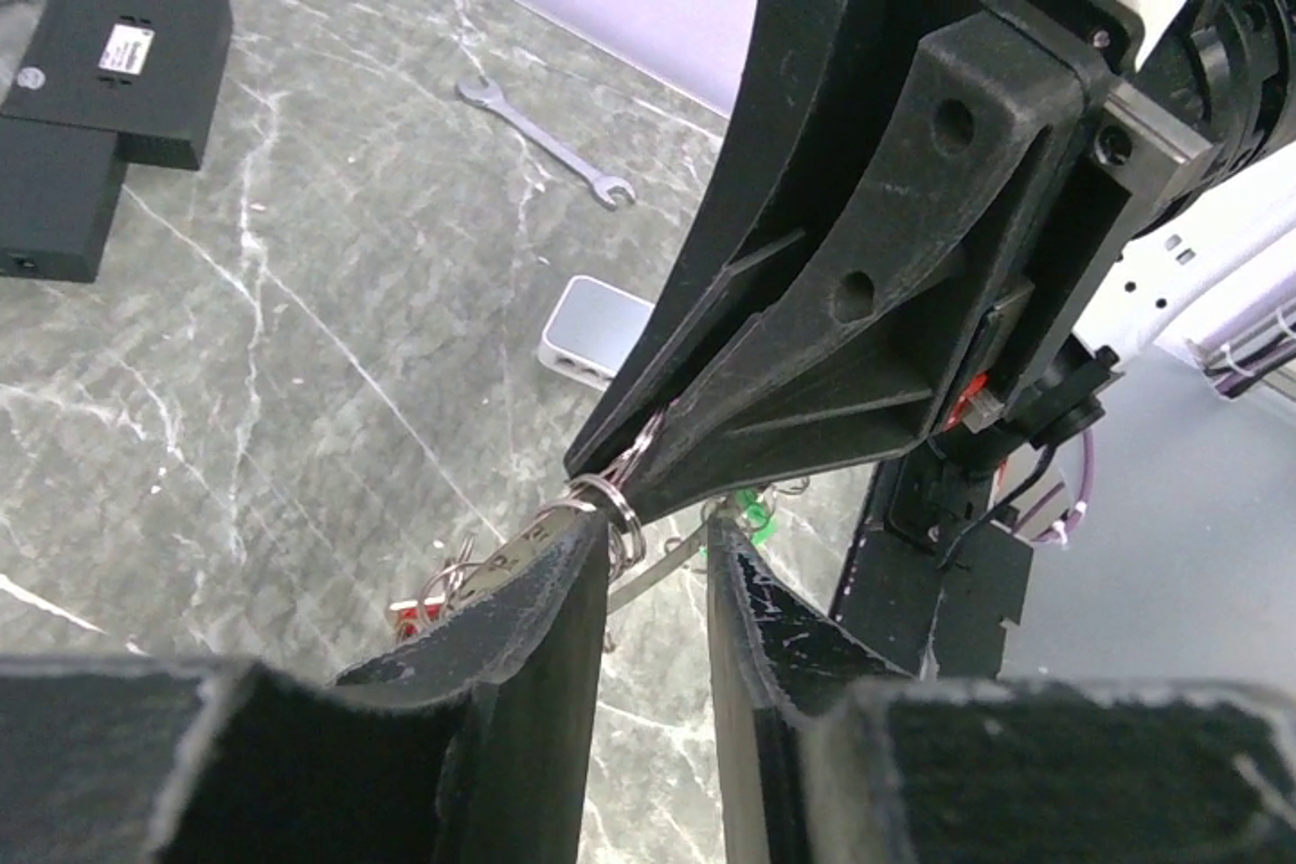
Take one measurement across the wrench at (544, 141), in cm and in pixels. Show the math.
Physical size ≈ 15.8 cm
Edges: (464, 81), (615, 194)
Size in the image = √((615 − 464)² + (194 − 81)²) = 189 px
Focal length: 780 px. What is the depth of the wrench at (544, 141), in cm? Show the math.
Distance = focal length × physical size ÷ size in the image = 780 × 15.8 ÷ 189 = 65.2 cm
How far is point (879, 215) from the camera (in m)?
0.13
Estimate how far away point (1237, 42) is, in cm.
14.4
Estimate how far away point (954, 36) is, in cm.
11.1
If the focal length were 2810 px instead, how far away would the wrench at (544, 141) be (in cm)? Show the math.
Distance = focal length × physical size ÷ size in the image = 2810 × 15.8 ÷ 189 = 234.9 cm
